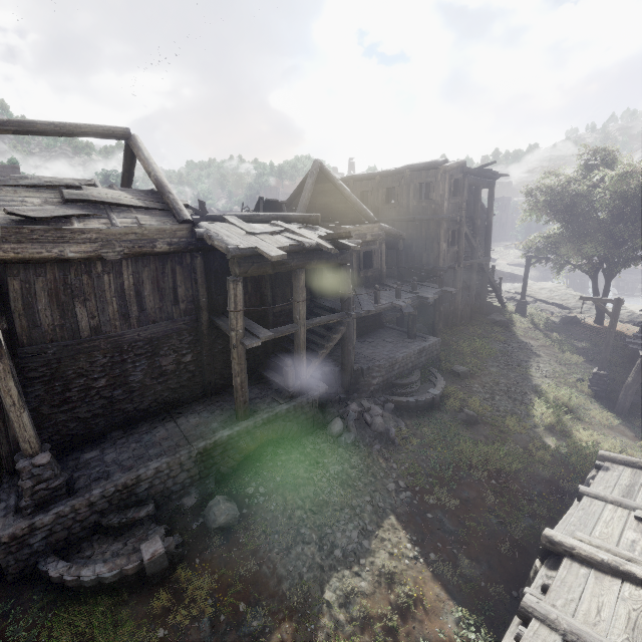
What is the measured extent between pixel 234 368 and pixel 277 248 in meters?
3.76

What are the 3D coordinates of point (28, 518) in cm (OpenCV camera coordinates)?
(-620, 418, 680)

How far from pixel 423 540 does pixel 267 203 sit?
15844 millimetres

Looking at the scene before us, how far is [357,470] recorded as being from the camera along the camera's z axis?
10.2 metres

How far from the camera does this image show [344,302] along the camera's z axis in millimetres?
12141

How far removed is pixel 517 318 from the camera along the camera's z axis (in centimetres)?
2409

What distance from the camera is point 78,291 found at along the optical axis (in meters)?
8.37

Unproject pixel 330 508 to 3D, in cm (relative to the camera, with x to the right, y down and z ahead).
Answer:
(27, 525, 901)

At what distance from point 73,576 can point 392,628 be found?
6.65m

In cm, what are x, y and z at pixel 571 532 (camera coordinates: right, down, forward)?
(539, 455, 692)

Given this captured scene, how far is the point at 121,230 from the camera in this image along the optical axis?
28.8 ft

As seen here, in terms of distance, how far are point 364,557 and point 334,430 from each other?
401cm

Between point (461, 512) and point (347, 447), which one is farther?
point (347, 447)

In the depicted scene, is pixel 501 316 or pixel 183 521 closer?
pixel 183 521

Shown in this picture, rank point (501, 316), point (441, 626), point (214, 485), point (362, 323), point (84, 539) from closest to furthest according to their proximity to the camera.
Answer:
point (441, 626) → point (84, 539) → point (214, 485) → point (362, 323) → point (501, 316)

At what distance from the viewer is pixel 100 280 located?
8664mm

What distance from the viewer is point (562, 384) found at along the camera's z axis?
1485 cm

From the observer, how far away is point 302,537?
8219 mm

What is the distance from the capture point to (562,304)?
3031cm

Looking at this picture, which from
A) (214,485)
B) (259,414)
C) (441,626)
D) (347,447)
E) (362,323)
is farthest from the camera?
(362,323)

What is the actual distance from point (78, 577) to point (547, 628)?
28.4 ft

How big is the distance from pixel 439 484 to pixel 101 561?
908 cm

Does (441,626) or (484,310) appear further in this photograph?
(484,310)
